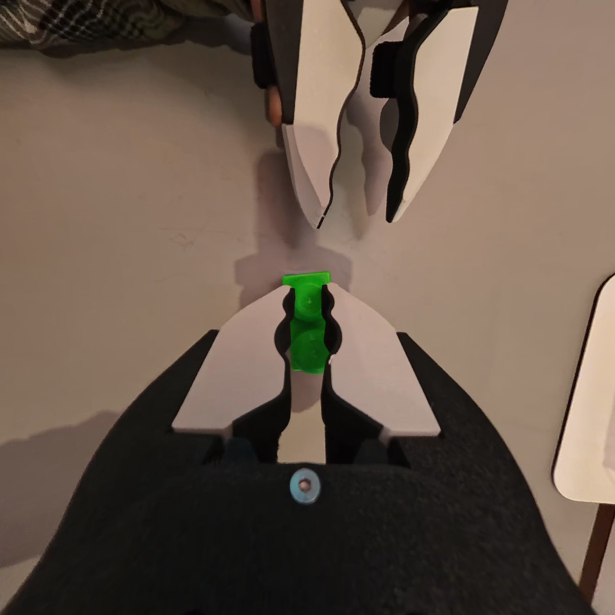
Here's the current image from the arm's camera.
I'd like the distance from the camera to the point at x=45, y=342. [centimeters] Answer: 21.8 centimeters
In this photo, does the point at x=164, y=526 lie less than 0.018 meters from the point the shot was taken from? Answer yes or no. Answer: no
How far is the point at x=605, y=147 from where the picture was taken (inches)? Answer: 8.5 inches
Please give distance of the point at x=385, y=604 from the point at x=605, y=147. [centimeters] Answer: 34.5 centimeters
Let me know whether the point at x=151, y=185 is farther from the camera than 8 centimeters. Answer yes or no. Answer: yes
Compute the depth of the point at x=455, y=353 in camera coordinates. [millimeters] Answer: 234 millimeters
